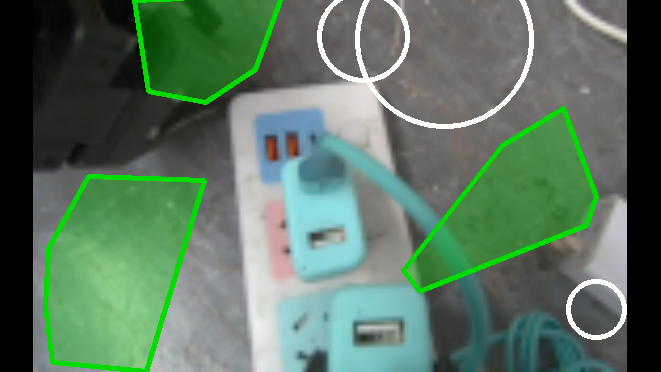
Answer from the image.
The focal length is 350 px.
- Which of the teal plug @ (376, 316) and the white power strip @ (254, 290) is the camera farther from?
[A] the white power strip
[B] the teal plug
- [A]
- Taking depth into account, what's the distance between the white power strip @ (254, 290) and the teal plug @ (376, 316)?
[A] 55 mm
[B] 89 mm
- [B]
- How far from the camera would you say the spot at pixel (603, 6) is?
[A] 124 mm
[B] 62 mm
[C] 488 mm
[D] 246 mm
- [D]
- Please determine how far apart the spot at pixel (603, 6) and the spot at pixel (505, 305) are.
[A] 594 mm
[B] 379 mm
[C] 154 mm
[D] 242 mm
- [D]
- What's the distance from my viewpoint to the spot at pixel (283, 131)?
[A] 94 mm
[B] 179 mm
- [B]
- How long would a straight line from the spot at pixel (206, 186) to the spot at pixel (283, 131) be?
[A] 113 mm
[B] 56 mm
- [B]
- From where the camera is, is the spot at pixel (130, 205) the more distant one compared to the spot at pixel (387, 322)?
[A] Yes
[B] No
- [A]
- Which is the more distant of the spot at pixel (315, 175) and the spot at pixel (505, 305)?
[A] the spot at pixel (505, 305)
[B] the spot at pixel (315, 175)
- [A]
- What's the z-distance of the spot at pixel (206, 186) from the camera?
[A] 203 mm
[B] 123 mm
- [A]
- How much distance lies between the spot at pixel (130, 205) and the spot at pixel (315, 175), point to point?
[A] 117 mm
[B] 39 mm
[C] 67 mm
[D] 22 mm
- [A]
